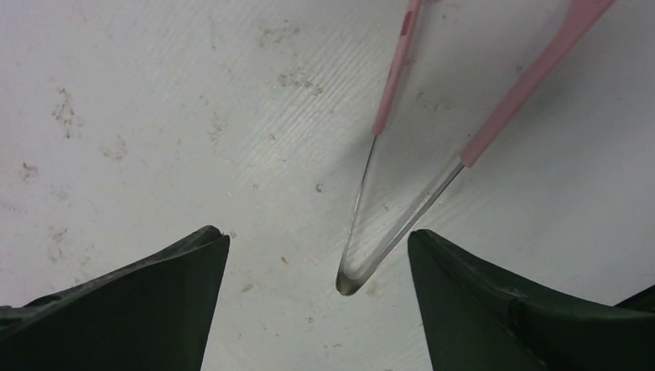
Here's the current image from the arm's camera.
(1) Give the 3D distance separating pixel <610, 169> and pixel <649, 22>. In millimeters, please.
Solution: 75 millimetres.
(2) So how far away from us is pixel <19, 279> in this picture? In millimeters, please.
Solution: 337 millimetres.
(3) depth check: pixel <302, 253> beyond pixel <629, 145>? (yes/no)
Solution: Yes.
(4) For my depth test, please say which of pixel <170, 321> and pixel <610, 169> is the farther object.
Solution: Pixel <610, 169>.
